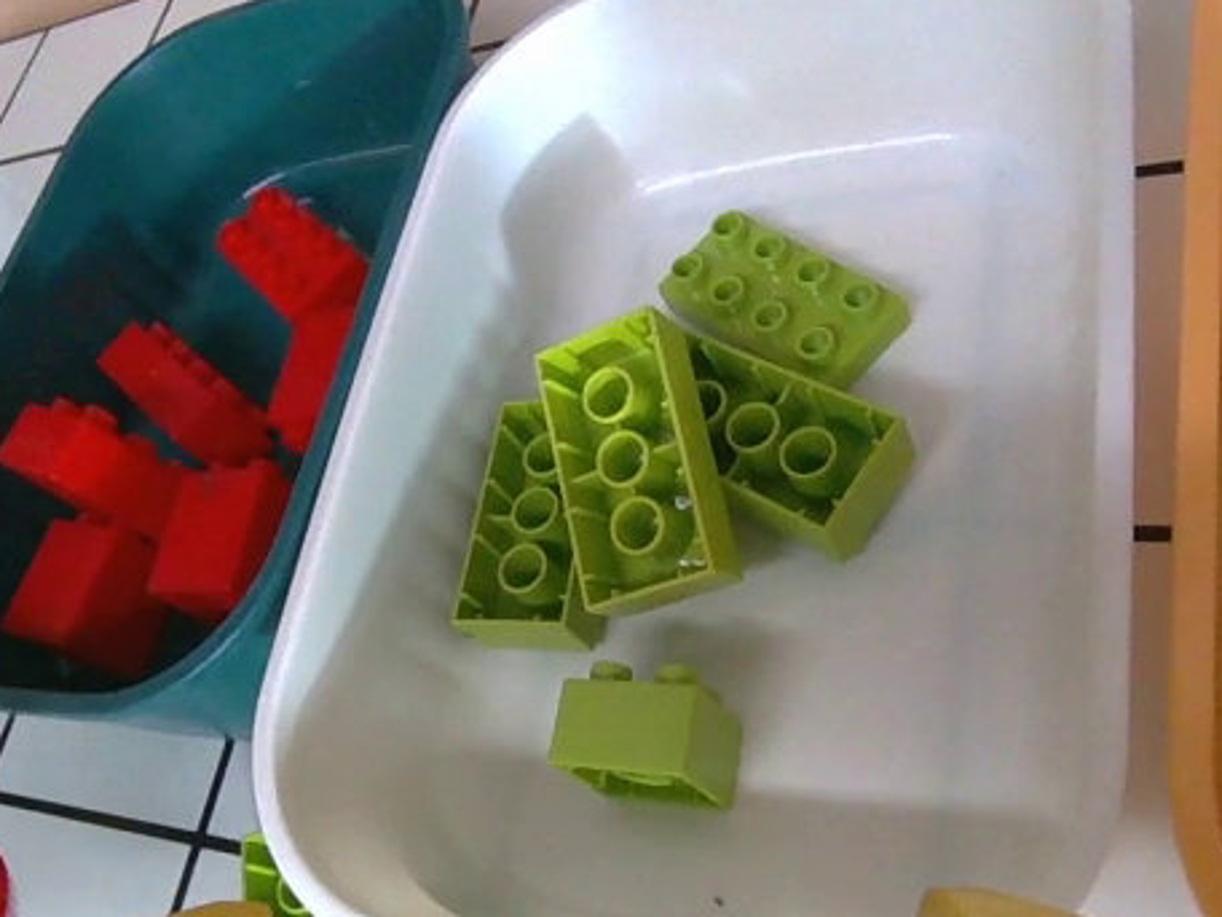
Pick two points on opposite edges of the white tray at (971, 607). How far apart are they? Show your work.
Actual size ≈ 16.3 cm
Edges: (329, 466), (1133, 484)
Size in the image = sqrt((1133 - 329)^2 + (484 - 466)^2) = 804 px
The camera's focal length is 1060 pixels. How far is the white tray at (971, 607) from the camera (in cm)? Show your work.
Distance = focal length * actual size / size in the image = 1060 * 16.3 / 804 = 21.5 cm
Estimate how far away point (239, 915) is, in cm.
8.5
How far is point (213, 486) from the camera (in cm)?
30.7
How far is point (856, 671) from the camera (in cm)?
23.8
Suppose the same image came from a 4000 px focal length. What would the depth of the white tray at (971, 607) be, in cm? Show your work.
Distance = focal length * actual size / size in the image = 4000 * 16.3 / 804 = 81.1 cm
